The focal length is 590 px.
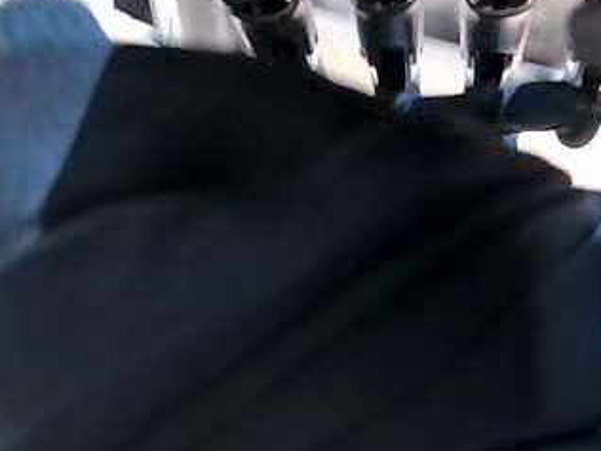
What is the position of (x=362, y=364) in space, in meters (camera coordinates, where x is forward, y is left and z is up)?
(0.077, -0.008, -0.018)

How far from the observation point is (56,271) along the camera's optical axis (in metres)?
0.084

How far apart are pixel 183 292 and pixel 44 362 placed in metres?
0.018

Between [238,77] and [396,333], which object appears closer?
[396,333]

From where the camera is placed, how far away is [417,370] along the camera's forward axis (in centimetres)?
7.7

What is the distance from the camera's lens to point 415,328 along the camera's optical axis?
79mm

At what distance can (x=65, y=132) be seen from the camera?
9.8 centimetres

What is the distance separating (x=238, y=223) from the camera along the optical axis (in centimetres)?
8.5

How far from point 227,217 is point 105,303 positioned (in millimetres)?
19

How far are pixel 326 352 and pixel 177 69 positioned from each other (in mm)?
52

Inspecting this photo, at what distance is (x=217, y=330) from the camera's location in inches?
3.08

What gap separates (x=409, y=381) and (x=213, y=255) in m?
0.031

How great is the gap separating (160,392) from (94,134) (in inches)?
1.63

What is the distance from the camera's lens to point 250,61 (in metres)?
0.101

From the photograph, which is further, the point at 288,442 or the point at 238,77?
the point at 238,77

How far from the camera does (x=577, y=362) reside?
7.8 cm

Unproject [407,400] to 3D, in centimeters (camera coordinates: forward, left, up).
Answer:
(7.5, -1.4, -2.3)

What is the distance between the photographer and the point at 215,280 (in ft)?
0.266

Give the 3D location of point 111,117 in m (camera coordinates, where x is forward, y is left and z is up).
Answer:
(0.098, 0.027, 0.015)

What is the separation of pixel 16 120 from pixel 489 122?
10.0 cm
